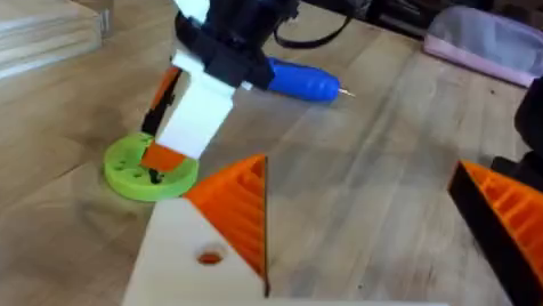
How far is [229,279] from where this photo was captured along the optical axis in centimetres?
9.8

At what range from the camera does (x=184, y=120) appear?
305mm

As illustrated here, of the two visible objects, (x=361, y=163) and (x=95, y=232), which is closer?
(x=95, y=232)

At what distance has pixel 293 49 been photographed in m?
0.729

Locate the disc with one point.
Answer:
[146, 167]

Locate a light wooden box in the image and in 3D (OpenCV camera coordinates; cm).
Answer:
(8, 29), at (-32.1, -15.1, 49.9)

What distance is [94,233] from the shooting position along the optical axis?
1.117 feet

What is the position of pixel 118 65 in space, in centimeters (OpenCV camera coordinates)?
(-21.2, -12.1, 57.0)

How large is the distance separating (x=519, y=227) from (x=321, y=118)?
433 mm

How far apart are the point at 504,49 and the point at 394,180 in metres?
0.467

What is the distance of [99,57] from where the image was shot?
58.2cm

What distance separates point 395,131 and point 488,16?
1.276 feet

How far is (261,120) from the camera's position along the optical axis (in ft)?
1.735

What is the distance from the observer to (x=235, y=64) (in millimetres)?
282

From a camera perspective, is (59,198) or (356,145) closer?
(59,198)

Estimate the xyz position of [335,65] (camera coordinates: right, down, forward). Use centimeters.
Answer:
(11.0, -14.9, 71.1)

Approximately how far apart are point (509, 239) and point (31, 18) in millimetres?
580

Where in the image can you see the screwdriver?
(298, 79)

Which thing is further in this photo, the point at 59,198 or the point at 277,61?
the point at 277,61

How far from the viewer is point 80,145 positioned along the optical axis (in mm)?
425
